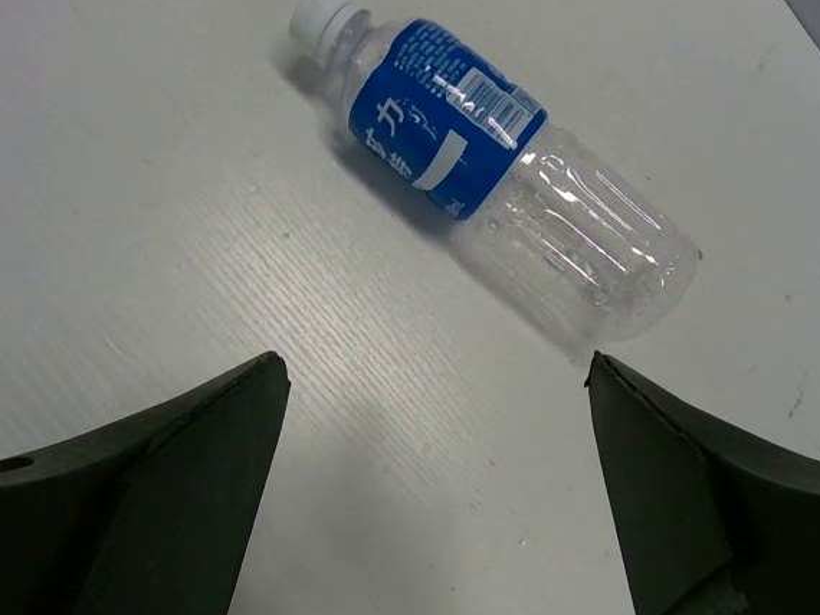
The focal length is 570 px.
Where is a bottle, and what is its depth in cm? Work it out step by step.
Position in the image: (551, 229)
Endpoints: (440, 207), (535, 101)
Span in pixels = √((535 − 440)² + (207 − 101)²) = 142 px
Real span ≈ 6.1 cm
Distance from the camera = focal length × real span ÷ span in pixels = 570 × 6.1 ÷ 142 = 24.5 cm
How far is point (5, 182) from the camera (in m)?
0.219
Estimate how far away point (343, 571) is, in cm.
23.6
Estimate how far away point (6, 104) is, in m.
0.224
